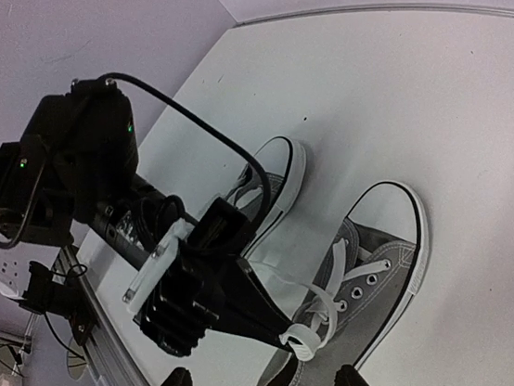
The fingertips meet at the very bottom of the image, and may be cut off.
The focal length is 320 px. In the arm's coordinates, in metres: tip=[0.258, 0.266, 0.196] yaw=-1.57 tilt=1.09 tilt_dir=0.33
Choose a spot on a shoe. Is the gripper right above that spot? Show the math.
Shoe: pixel (370, 273)
Where the gripper would land: (391, 377)
Offset right in the picture ≈ 0.002 m
Offset up in the picture ≈ 0.084 m
Picture right, in the arm's axes = (cos(yaw), sin(yaw)) = (cos(-1.57), sin(-1.57)) = (0.001, -1.000)
Picture up, in the arm's axes = (-sin(yaw), cos(yaw)) = (1.000, 0.001)
Move = offset right × picture right + offset up × picture up = 0.002 × (0.001, -1.000) + 0.084 × (1.000, 0.001) = (0.084, -0.002) m
Goal = tip + move = (0.258, 0.266) + (0.084, -0.002) = (0.342, 0.264) m
Distance to move = √(0.084² + (-0.002)²) = 0.084 m
Lined up (within 0.02 m)? 0.084 ≥ 0.02, so no
